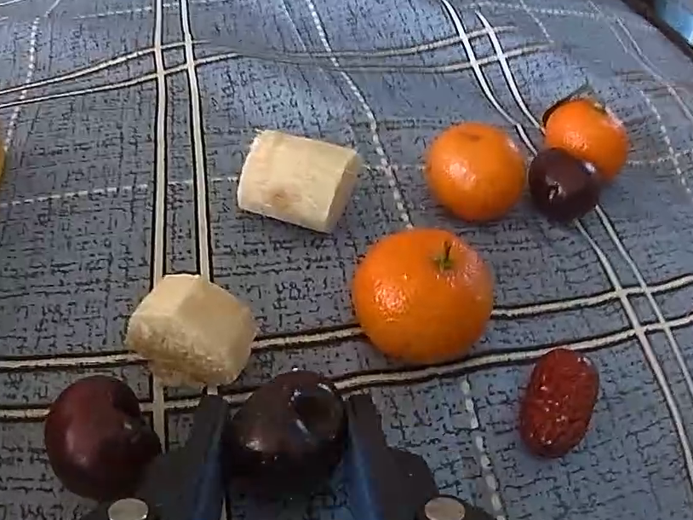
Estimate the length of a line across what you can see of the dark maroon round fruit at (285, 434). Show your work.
Physical size ≈ 2.5 cm
Endpoints: (285, 373), (285, 494)
Size in the image = 494 − 373 = 121 px
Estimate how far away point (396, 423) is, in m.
0.130
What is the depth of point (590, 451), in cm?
12.3
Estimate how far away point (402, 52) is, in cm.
24.4
